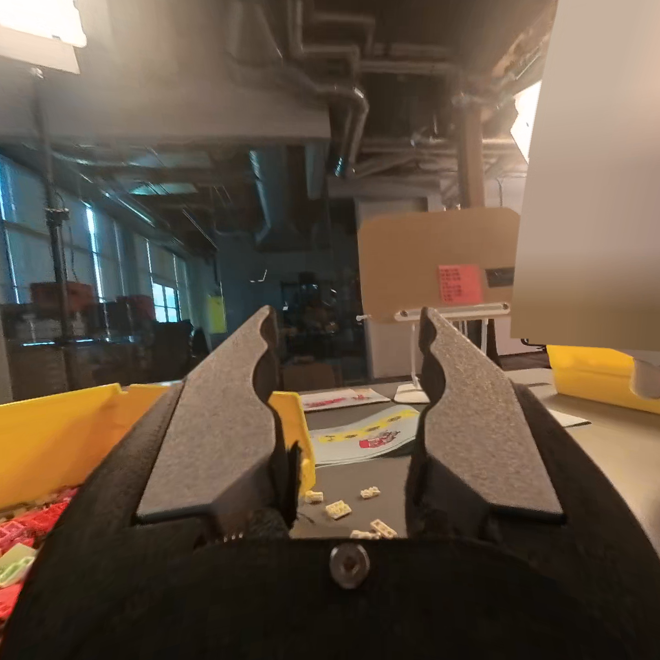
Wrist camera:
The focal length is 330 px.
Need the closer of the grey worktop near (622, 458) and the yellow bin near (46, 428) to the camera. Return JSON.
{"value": "grey worktop"}
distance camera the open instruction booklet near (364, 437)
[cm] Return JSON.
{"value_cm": 43.5}
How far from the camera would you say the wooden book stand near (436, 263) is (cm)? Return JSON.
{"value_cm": 65.1}
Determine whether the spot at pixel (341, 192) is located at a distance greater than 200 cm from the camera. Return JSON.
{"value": true}
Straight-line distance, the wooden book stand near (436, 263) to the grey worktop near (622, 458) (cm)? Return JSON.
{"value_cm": 43.8}
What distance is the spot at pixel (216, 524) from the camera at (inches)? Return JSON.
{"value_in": 2.5}
